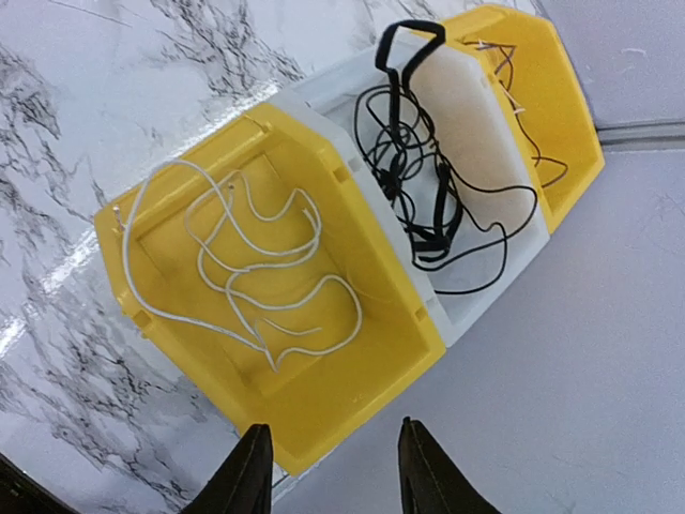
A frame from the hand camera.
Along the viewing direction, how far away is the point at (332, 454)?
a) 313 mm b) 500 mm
a
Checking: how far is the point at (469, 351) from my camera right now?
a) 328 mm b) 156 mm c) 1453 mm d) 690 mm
a
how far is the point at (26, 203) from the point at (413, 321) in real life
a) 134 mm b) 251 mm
b
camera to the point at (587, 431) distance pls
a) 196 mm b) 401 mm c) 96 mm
a
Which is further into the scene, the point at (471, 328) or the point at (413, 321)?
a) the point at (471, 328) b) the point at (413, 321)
a
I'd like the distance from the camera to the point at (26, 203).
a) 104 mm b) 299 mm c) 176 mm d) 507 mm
c
